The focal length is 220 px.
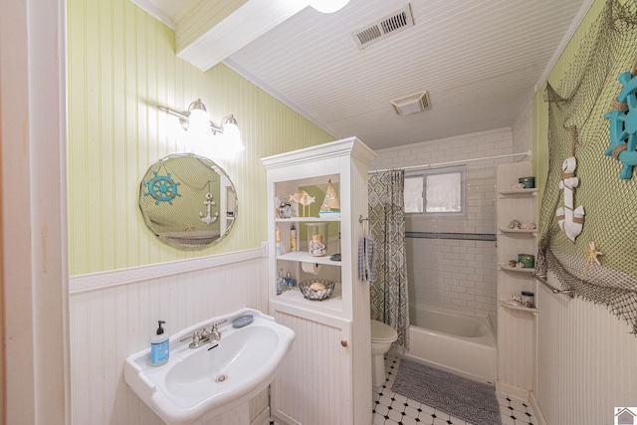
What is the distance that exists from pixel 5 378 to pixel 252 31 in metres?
1.34

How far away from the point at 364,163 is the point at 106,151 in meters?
1.36

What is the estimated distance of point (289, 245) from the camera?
1.92 m

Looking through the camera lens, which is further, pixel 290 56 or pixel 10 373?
pixel 290 56

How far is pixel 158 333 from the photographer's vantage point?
3.47 ft

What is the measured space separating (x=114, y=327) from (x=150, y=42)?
1.36m

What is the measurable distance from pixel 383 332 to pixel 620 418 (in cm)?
133

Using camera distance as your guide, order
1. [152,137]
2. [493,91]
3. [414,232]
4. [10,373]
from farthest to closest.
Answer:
[414,232] > [493,91] > [152,137] > [10,373]

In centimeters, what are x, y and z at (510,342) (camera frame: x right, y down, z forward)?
(159, 108, 183)

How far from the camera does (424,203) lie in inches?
115

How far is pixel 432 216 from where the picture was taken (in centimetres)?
287

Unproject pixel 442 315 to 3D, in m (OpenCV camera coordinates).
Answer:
(1.50, 1.24, 2.68)

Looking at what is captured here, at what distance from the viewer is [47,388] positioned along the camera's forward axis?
28 centimetres

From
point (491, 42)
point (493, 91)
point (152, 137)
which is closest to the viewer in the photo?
point (152, 137)

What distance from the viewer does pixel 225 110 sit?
143 cm

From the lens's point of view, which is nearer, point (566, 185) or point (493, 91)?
point (566, 185)

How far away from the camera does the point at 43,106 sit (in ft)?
0.94

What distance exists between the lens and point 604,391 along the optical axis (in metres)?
0.92

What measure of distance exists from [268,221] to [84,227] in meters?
0.98

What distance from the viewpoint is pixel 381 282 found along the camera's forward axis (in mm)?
2426

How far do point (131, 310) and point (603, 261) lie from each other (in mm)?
2095

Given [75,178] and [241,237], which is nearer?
[75,178]

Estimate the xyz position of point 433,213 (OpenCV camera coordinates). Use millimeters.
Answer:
(1485, 13, 2855)
